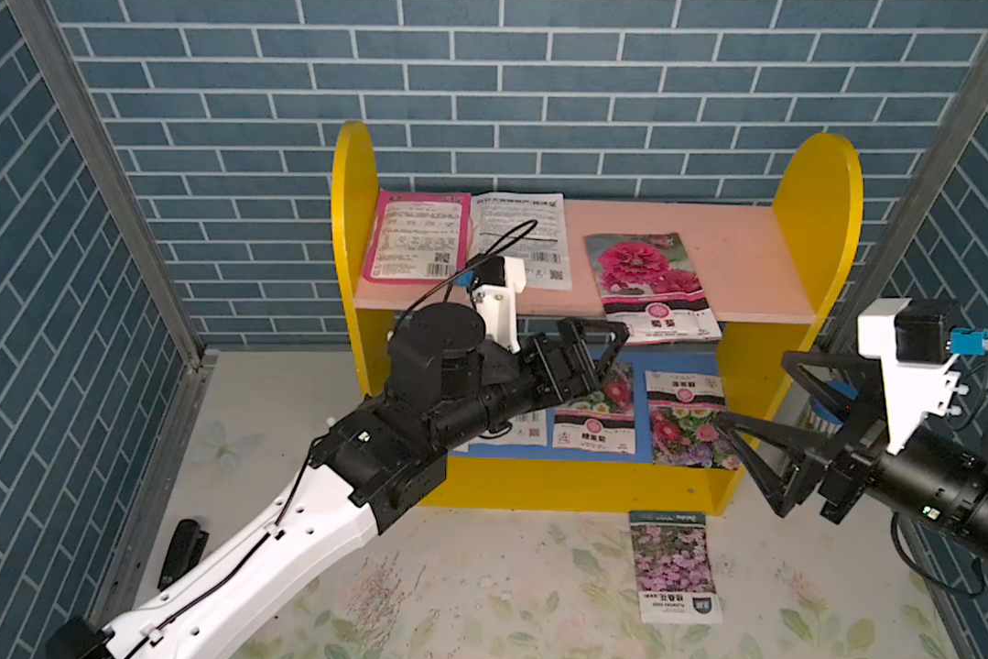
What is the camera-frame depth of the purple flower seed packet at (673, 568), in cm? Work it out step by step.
True span ≈ 11.0 cm
Edge pixels: (635, 572), (711, 563)
Span in pixels = √((711 - 635)² + (572 - 563)²) = 77 px
Focal length ≈ 670 px
Distance = focal length · true span / span in pixels = 670 · 11.0 / 77 = 95.7 cm
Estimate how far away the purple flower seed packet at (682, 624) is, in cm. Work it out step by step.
True span ≈ 10.9 cm
Edge pixels: (641, 623), (722, 624)
Span in pixels = √((722 - 641)² + (624 - 623)²) = 81 px
Distance = focal length · true span / span in pixels = 670 · 10.9 / 81 = 90.2 cm
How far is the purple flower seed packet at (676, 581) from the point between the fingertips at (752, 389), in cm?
50.6
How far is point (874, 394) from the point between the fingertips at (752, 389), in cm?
8.5
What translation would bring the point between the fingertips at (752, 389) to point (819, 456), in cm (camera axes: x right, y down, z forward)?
0.4, 4.3, -9.7
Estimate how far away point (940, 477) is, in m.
0.417
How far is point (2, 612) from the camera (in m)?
0.781
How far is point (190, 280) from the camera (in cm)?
115.9
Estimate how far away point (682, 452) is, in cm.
91.4
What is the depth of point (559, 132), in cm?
95.2
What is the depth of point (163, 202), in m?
1.045
